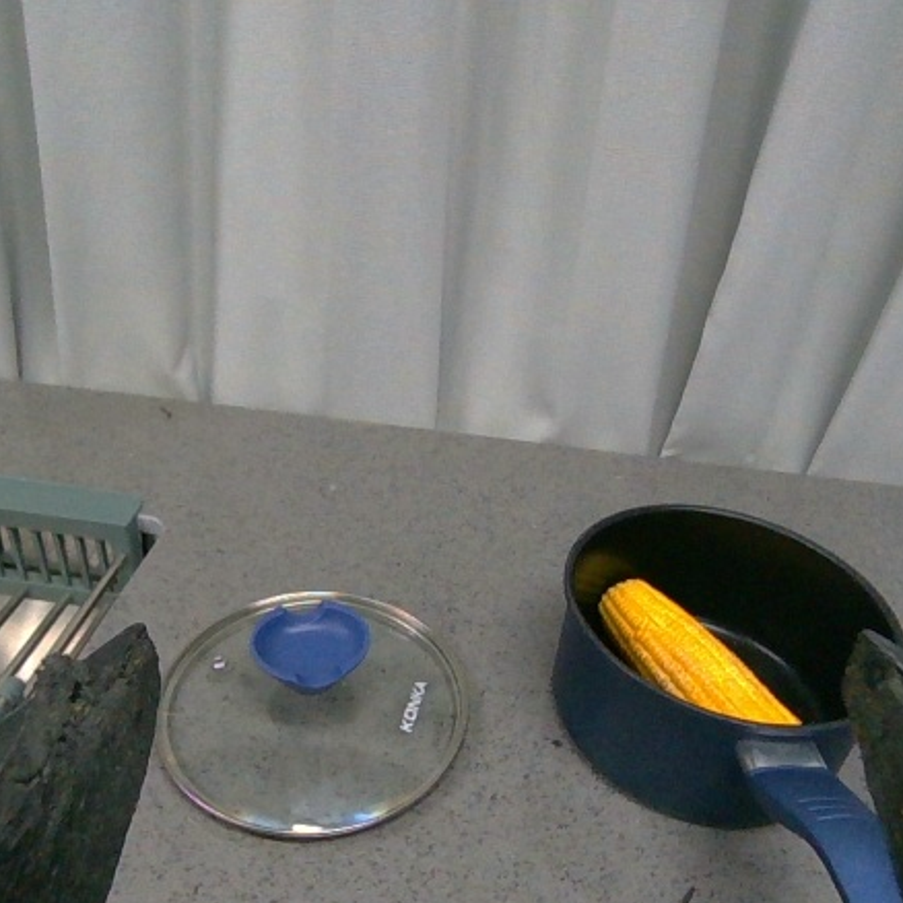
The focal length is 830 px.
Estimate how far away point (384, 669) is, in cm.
48.2
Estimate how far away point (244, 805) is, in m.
0.400
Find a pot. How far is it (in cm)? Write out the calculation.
Pixel: (780, 596)
Opposite edges: (710, 826), (879, 595)
Span in pixels = sqrt((879 - 710)**2 + (826 - 595)**2) = 286 px
True span ~ 15.0 cm
Distance from the camera = focal length * true span / span in pixels = 830 * 15.0 / 286 = 43.5 cm
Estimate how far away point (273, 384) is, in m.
0.733
